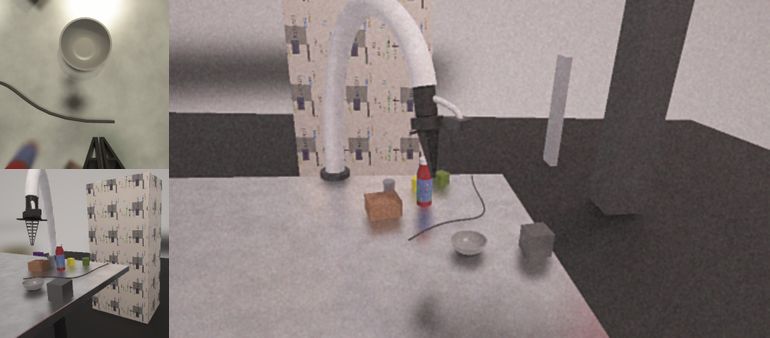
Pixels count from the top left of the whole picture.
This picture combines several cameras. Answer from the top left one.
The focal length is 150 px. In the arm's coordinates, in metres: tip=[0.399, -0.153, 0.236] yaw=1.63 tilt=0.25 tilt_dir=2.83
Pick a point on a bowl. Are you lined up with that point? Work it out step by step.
Bowl: pixel (85, 43)
Where the gripper would land: (83, 107)
Offset right in the picture ≈ 0.006 m
Offset up in the picture ≈ 0.111 m
Picture right, in the arm's axes = (cos(yaw), sin(yaw)) = (cos(1.63), sin(1.63)) = (-0.059, 0.998)
Picture up, in the arm's axes = (-sin(yaw), cos(yaw)) = (-0.998, -0.059)
Move = offset right * picture right + offset up * picture up = 0.006 * (-0.059, 0.998) + 0.111 * (-0.998, -0.059) = (-0.111, -0.001) m
Goal = tip + move = (0.399, -0.153) + (-0.111, -0.001) = (0.288, -0.154) m
Distance to move = sqrt((-0.111)^2 + (-0.001)^2) = 0.111 m
Lined up (within 0.02 m)? 0.111 >= 0.02, so no
